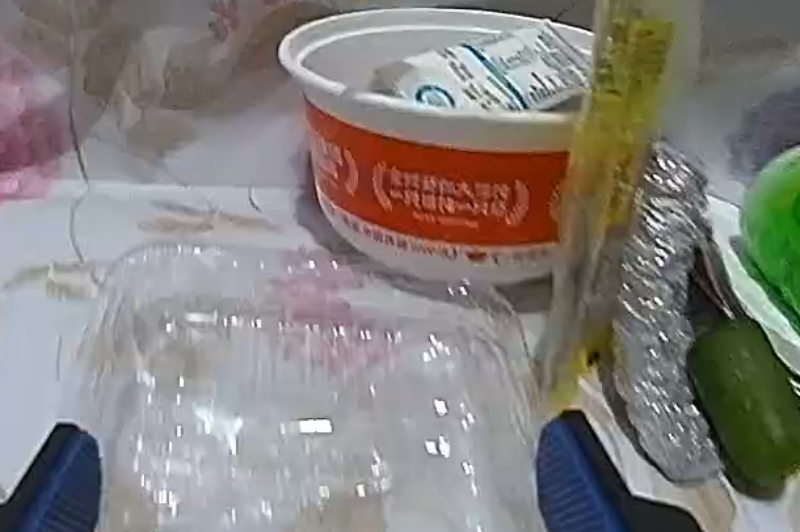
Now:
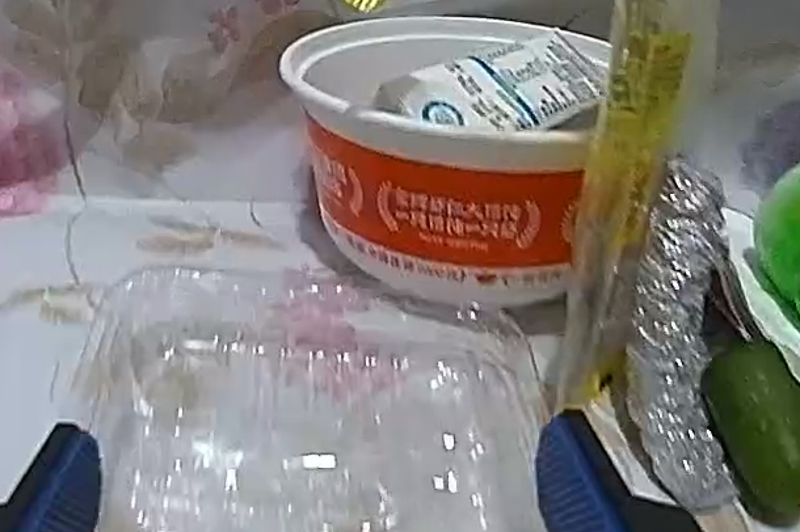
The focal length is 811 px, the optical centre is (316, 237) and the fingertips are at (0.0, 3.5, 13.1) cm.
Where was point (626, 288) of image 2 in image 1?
[611, 266]
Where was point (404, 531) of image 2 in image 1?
[398, 495]
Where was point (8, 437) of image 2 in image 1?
[14, 407]
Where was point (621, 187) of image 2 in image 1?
[605, 166]
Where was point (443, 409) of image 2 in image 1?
[436, 381]
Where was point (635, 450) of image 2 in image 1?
[622, 423]
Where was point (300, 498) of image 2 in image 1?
[297, 463]
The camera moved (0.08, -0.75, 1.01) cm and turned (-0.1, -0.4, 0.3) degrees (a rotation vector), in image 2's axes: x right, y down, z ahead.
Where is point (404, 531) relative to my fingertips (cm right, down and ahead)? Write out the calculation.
Same point in image 1: (398, 495)
Lens distortion: too large to triangulate
Depth ≈ 20.9 cm
Right of the camera ≈ 2.4 cm
Down from the camera ≈ 8.0 cm
From the fingertips = (right, down, depth) - fingertips = (2.4, 8.0, 20.9) - (0.0, 3.5, 13.1) = (2.4, 4.5, 7.8) cm
Between the fingers? no
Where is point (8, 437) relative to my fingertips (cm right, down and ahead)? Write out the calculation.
Same point in image 1: (14, 407)
Lens distortion: too large to triangulate
Depth ≈ 22.6 cm
Right of the camera ≈ -9.3 cm
Down from the camera ≈ 6.0 cm
From the fingertips = (right, down, depth) - fingertips = (-9.3, 6.0, 22.6) - (0.0, 3.5, 13.1) = (-9.3, 2.5, 9.5) cm
Between the fingers? no
